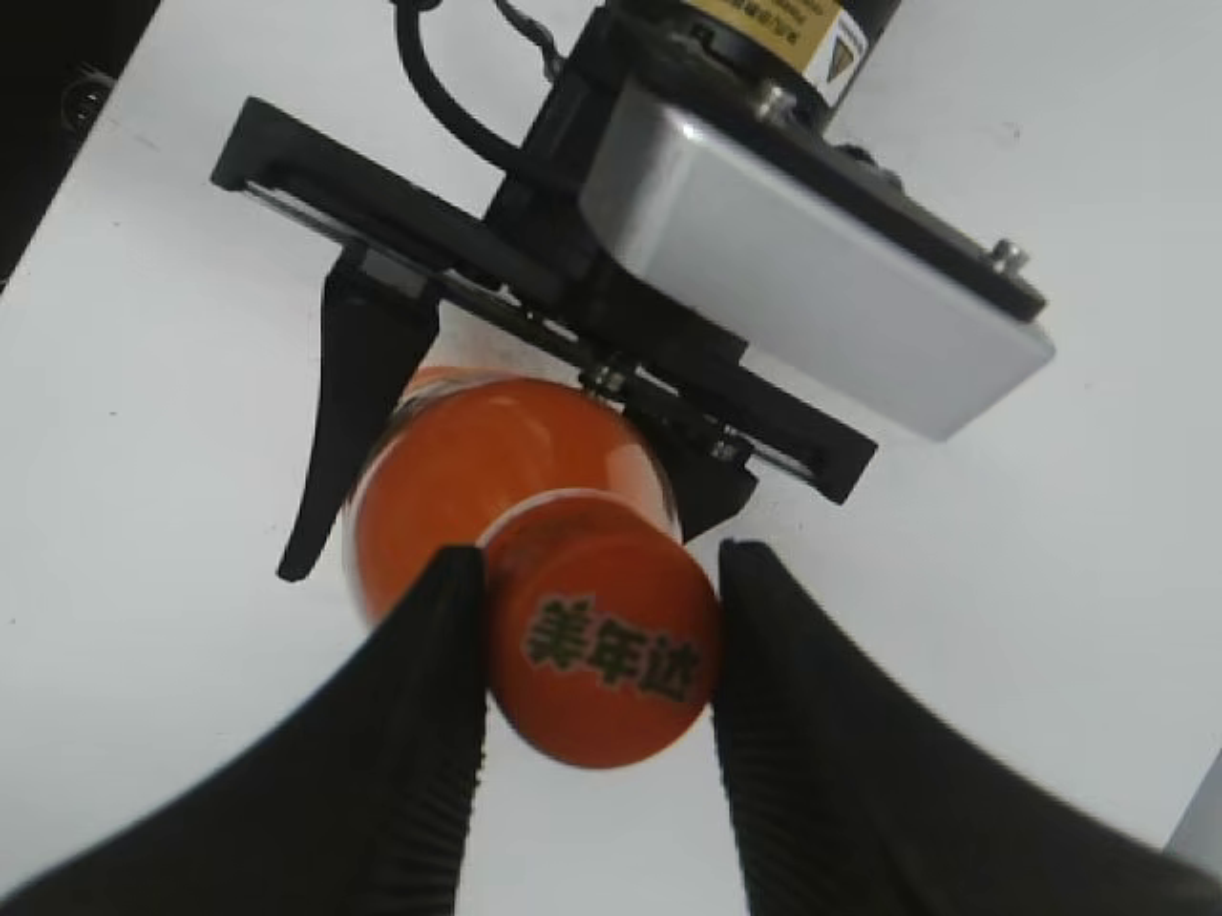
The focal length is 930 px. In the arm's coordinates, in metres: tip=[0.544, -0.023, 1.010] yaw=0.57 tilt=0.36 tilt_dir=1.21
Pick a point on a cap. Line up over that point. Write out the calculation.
Cap: at (608, 659)
Going straight down, the gripper lands at: (606, 619)
Error right in the picture ≈ -0.003 m
Error up in the picture ≈ 0.001 m
Picture right, in the arm's axes = (cos(yaw), sin(yaw)) = (cos(0.57), sin(0.57)) = (0.842, 0.540)
Picture up, in the arm's axes = (-sin(yaw), cos(yaw)) = (-0.540, 0.842)
Move = error right × picture right + error up × picture up = -0.003 × (0.842, 0.540) + 0.001 × (-0.540, 0.842) = (-0.003, -0.001) m
Goal = tip + move = (0.544, -0.023) + (-0.003, -0.001) = (0.541, -0.024) m
Distance to move = √((-0.003)² + (-0.001)²) = 0.003 m
Lined up to begin with (within 0.02 m)? 0.003 < 0.02, so yes
